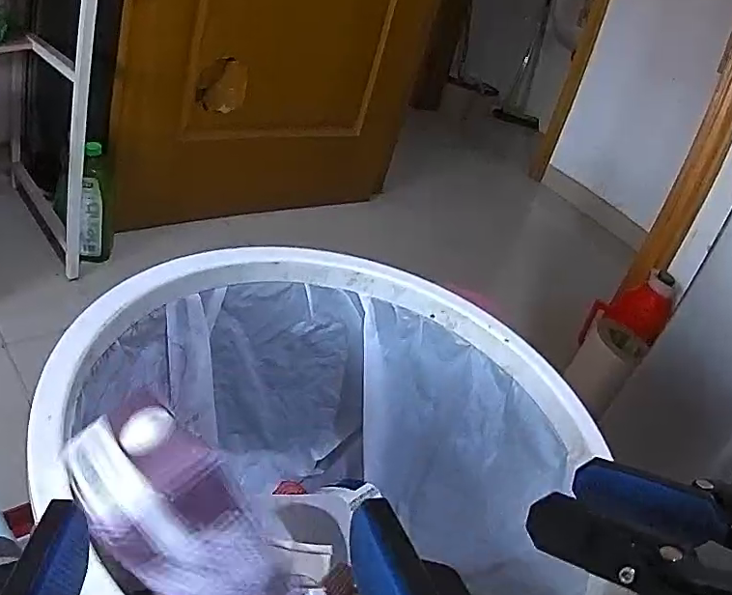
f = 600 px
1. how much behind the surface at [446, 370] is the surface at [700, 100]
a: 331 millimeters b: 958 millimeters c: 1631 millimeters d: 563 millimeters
c
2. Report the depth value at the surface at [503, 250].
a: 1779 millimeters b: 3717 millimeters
a
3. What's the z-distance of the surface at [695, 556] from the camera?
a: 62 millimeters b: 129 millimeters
b
